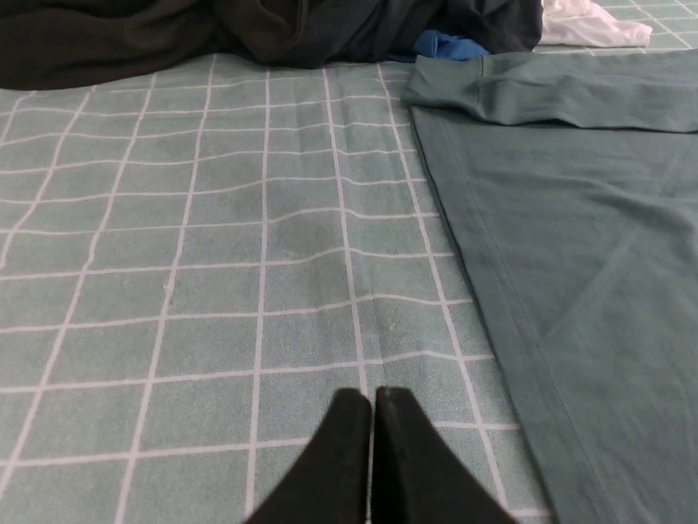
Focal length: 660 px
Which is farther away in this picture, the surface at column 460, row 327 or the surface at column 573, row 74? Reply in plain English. When the surface at column 460, row 327 and the surface at column 573, row 74 are compared by camera distance, the farther is the surface at column 573, row 74.
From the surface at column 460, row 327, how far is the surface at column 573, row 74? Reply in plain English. The straight-line distance between the surface at column 460, row 327 and the surface at column 573, row 74 is 0.321 m.
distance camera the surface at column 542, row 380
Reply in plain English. From the lens, the surface at column 542, row 380 is about 0.289 m away.
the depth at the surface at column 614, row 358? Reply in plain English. The surface at column 614, row 358 sits 0.300 m from the camera.
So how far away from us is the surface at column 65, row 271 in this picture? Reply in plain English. In camera coordinates, the surface at column 65, row 271 has a depth of 0.359 m.
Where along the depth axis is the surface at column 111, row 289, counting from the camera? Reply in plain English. The surface at column 111, row 289 sits 0.347 m from the camera.
